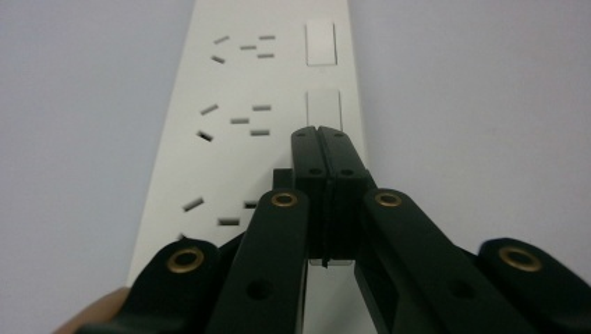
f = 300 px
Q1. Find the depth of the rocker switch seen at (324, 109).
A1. 12.9 cm

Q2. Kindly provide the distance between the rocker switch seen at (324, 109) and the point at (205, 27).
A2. 8.5 cm

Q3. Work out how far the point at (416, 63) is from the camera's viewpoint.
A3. 16.9 cm

